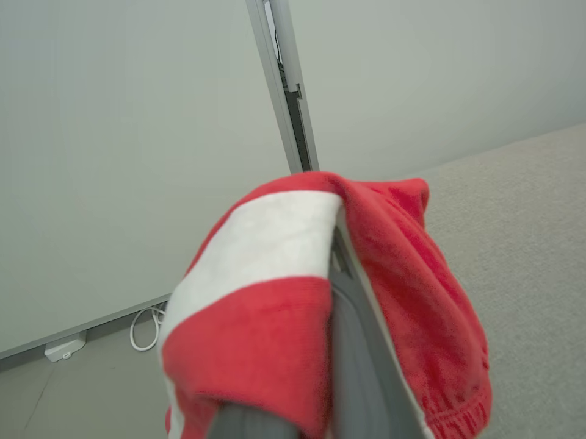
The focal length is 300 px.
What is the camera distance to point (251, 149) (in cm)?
68.7

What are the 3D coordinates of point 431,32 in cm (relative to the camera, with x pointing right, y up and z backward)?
(30.8, 42.2, -63.2)

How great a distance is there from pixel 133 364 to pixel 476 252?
80.8 centimetres

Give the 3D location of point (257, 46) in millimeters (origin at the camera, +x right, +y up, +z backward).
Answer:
(-71, 342, -591)

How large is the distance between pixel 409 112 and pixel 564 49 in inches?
18.97

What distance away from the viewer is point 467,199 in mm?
378

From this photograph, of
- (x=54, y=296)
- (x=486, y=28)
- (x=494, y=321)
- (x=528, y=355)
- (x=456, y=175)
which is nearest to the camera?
(x=528, y=355)

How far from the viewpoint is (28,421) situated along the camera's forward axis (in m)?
0.687

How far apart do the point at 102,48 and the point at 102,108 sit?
10.6cm

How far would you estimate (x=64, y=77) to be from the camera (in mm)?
545

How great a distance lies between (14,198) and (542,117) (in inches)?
52.93

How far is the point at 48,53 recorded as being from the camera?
1.715ft

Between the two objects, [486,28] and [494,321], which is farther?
[486,28]

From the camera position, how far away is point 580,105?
0.824m

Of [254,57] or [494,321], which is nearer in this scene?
[494,321]

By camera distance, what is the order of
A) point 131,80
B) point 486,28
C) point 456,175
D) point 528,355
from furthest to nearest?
point 486,28 → point 131,80 → point 456,175 → point 528,355

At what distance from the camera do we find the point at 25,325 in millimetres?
766

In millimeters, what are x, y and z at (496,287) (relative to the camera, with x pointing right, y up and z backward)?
(188, -63, -259)

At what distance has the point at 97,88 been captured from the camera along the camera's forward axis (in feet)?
1.854

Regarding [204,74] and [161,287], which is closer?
[204,74]

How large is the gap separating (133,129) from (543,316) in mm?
700

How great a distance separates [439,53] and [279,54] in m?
0.376

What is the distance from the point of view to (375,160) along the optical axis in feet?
2.534
